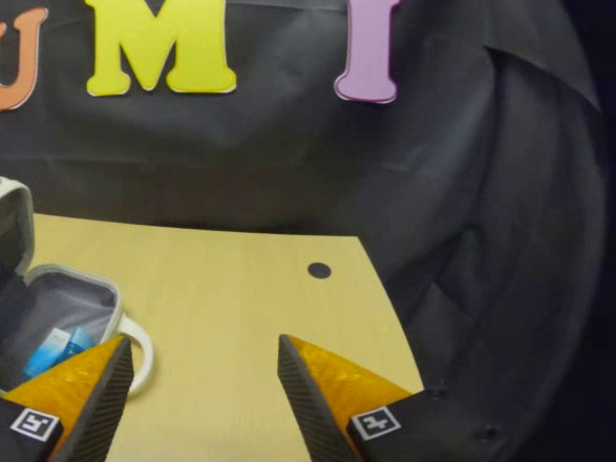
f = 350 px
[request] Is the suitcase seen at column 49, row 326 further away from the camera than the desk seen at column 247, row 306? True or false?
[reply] false
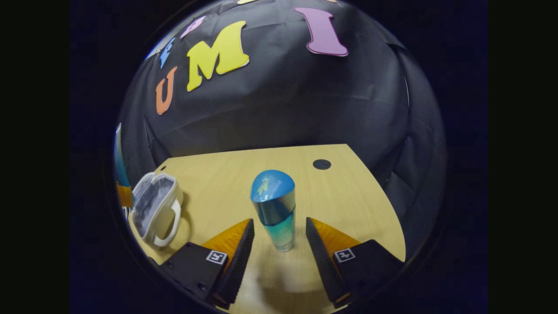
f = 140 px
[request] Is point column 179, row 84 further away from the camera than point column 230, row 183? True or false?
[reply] true
